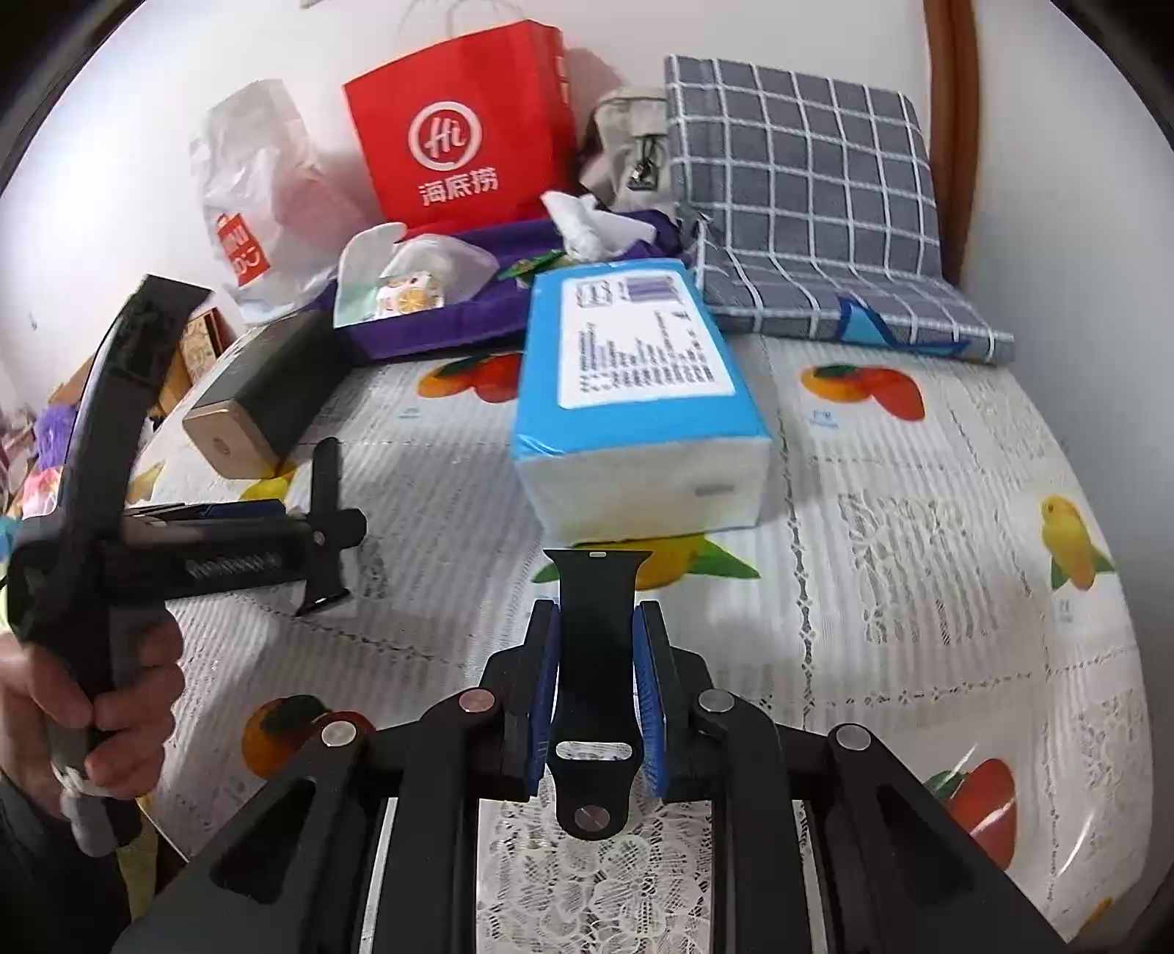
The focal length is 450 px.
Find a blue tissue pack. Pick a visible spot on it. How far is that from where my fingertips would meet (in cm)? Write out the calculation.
Where the fingertips would meet: pixel (600, 623), depth ≈ 12.9 cm
Blue tissue pack: pixel (642, 435), depth ≈ 14.6 cm
Ahead = object depth - fingertip depth = 14.6 - 12.9 = 1.7 cm
Right of the fingertips ≈ 1.4 cm
Down from the fingertips ≈ -5.7 cm
Straight-line distance = √(ahead² + right² + down²) = √(1.7² + 1.4² + (-5.7)²) = 6.1 cm
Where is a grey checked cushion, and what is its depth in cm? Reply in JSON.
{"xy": [805, 183], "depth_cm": 29.7}
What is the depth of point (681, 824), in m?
0.113
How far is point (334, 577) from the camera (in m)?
0.187
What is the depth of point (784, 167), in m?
0.292
